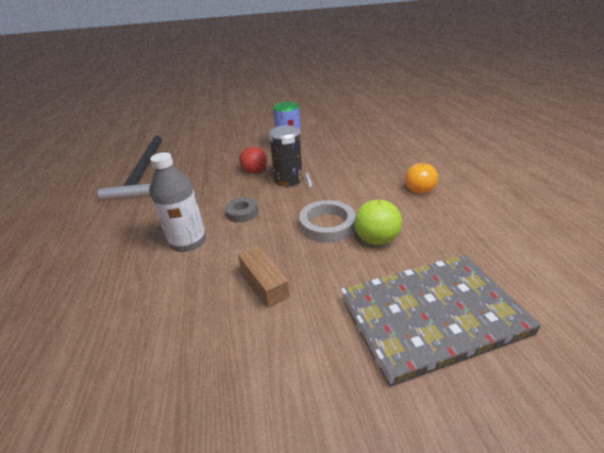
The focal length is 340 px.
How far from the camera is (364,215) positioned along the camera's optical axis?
1.843 feet

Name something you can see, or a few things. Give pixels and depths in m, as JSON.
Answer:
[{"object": "bottle", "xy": [176, 206], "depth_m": 0.553}, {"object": "block", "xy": [264, 276], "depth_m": 0.495}, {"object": "hammer", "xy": [134, 177], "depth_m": 0.802}]

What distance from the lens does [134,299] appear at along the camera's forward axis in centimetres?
52.4

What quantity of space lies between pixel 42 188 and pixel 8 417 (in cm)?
61.9

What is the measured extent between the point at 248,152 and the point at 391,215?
1.293 ft

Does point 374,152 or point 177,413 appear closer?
point 177,413

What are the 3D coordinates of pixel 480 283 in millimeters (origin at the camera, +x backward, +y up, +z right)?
(-486, -81, 254)

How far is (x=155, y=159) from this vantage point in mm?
530

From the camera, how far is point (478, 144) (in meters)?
0.896

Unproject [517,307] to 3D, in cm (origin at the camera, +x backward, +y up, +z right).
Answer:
(-44.9, -10.6, 28.4)

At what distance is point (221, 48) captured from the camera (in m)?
2.323

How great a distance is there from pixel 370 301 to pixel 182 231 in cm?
33.2

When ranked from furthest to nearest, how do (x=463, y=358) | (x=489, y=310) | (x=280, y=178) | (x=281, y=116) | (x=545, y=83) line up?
(x=545, y=83) → (x=281, y=116) → (x=280, y=178) → (x=489, y=310) → (x=463, y=358)

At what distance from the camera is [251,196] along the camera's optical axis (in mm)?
749

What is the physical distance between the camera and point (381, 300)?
0.471m

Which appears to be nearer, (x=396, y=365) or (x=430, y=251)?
(x=396, y=365)

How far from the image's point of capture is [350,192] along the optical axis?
0.739 metres

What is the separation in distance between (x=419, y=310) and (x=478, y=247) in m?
0.202
